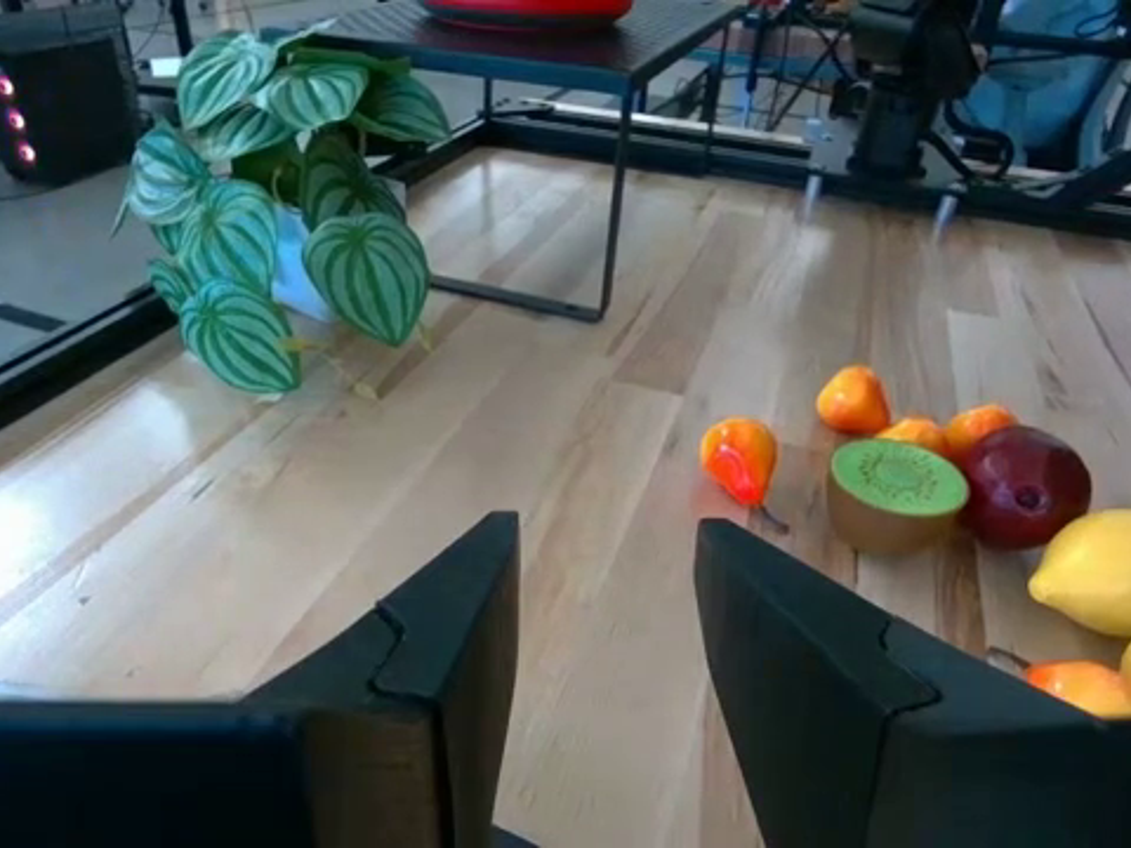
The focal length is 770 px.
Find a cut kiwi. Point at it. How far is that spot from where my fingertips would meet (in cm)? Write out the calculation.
Where the fingertips would meet: at (613, 564), depth ≈ 11.0 cm
Cut kiwi: at (896, 491), depth ≈ 28.3 cm
Forward = object depth − fingertip depth = 28.3 − 11.0 = 17.3 cm
Right of the fingertips ≈ 12.2 cm
Down from the fingertips ≈ 0.3 cm
Straight-line distance = √(forward² + right² + down²) = √(17.3² + 12.2² + 0.3²) = 21.2 cm
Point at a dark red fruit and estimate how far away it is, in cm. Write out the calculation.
Location: (1021, 467)
Edges: (1023, 426), (1028, 546)
Size in the image = √((1028 − 1023)² + (546 − 426)²) = 120 px
Real size ≈ 4.7 cm
Distance = focal length × real size ÷ size in the image = 770 × 4.7 ÷ 120 = 30.2 cm
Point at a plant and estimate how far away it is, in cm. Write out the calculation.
Location: (288, 102)
Edges: (238, 388), (325, 50)
Size in the image = √((325 − 238)² + (388 − 50)²) = 349 px
Real size ≈ 17.1 cm
Distance = focal length × real size ÷ size in the image = 770 × 17.1 ÷ 349 = 37.7 cm
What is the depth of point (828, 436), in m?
0.365
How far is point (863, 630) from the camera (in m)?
0.072
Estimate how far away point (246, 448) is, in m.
0.337
